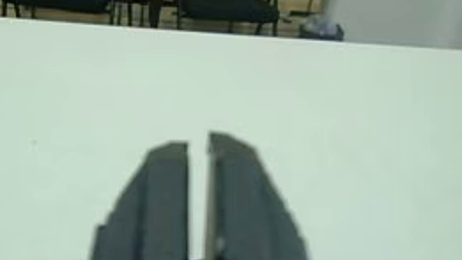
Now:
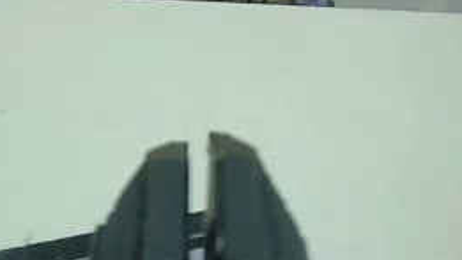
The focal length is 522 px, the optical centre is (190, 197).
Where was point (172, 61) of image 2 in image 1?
[195, 93]
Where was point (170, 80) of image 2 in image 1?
[194, 113]
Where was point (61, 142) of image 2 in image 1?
[91, 175]
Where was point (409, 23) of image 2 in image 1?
[425, 60]
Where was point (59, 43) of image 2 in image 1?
[85, 73]
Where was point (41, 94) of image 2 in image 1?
[70, 125]
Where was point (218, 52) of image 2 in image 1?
[239, 85]
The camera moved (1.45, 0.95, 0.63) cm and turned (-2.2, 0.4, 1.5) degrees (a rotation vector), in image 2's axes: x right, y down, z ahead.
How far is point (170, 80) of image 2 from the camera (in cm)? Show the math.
Match in image 1: (194, 113)
Lens distortion: small
With the camera's turn undone = (194, 113) rotated by (2.2, -0.4, -1.5) degrees = (188, 92)
Disparity in x = 188 - 170 = 18 px
Pixels from centre = 188 - 190 = -2 px
Depth = (focal length * move right - pixels from centre * move ahead) / disparity = (522 * 1.45 - (-2) * 0.63) / 18 = (756.9 - (-1.26)) / 18 = 758.16 / 18 = 42.1 cm
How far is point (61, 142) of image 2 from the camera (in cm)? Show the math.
Match in image 1: (91, 175)
Lens distortion: small
With the camera's turn undone = (91, 175) rotated by (2.2, -0.4, -1.5) degrees = (86, 157)
Disparity in x = 86 - 61 = 25 px
Pixels from centre = 86 - 190 = -104 px
Depth = (focal length * move right - pixels from centre * move ahead) / disparity = (522 * 1.45 - (-104) * 0.63) / 25 = (756.9 - (-65.52)) / 25 = 822.42 / 25 = 32.9 cm
